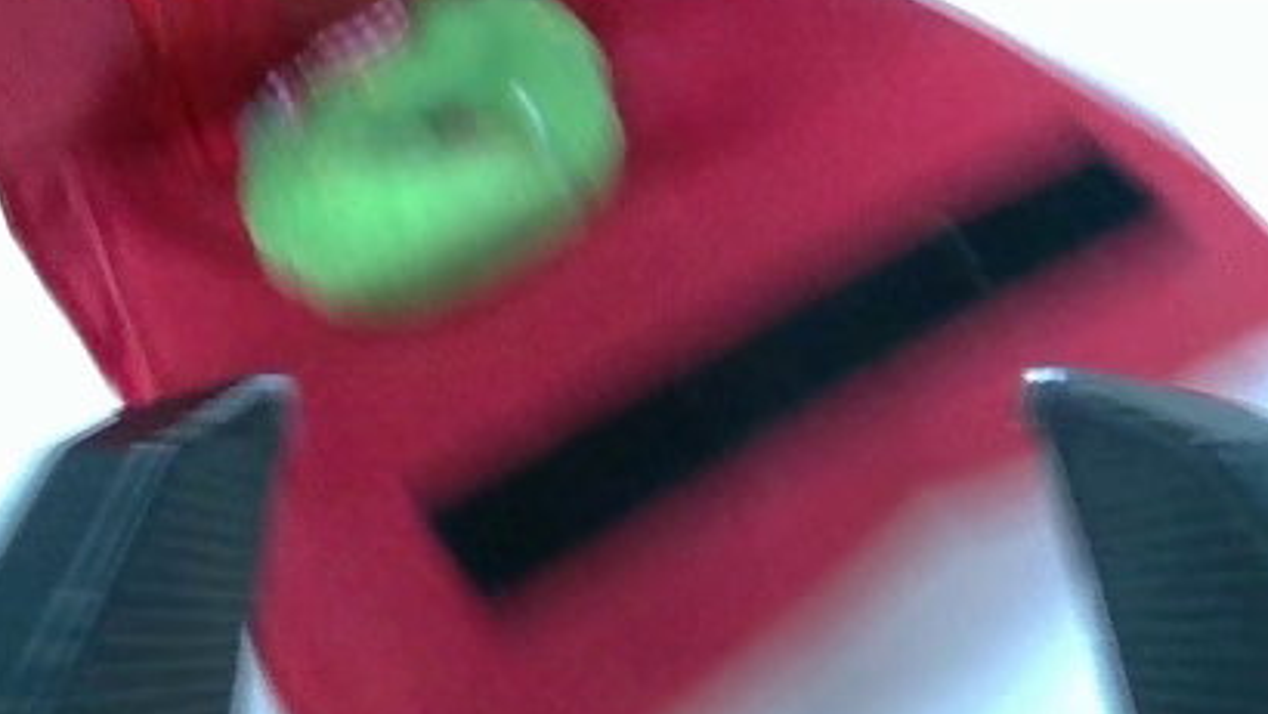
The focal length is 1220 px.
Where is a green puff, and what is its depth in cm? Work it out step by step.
Pixel: (440, 165)
Edges: (278, 279), (591, 37)
Size in pixels = sqrt((591 - 278)^2 + (279 - 37)^2) = 396 px
Actual size: about 6.9 cm
Depth = focal length * actual size / size in pixels = 1220 * 6.9 / 396 = 21.3 cm
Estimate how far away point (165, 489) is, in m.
0.07
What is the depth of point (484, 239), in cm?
19.5
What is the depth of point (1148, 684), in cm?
8.5
